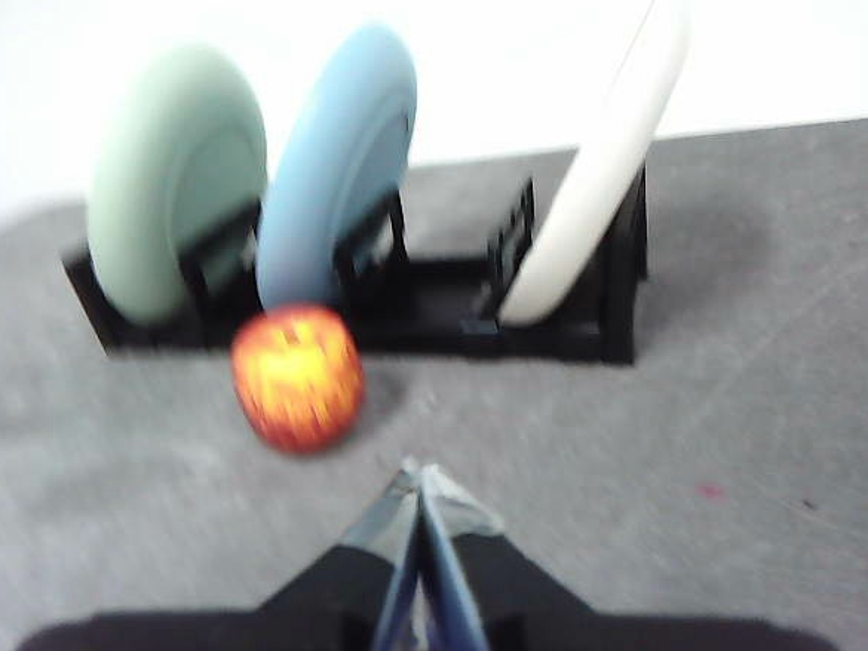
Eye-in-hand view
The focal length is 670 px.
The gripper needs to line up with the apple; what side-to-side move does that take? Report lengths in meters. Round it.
0.06 left
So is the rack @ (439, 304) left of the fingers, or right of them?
right
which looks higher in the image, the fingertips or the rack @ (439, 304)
the rack @ (439, 304)
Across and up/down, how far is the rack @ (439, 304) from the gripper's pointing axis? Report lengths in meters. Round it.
0.01 right and 0.07 down
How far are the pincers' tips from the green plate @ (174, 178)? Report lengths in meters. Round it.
0.35
